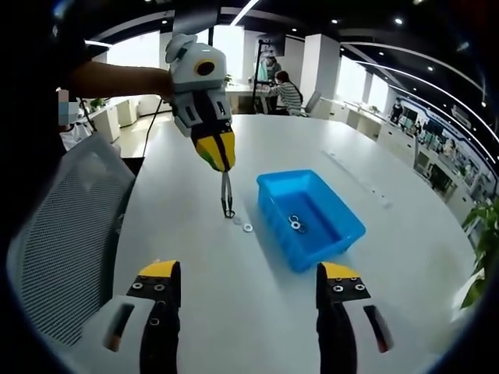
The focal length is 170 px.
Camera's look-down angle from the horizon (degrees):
38
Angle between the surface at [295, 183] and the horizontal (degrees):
82
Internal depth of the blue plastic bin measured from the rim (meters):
0.051
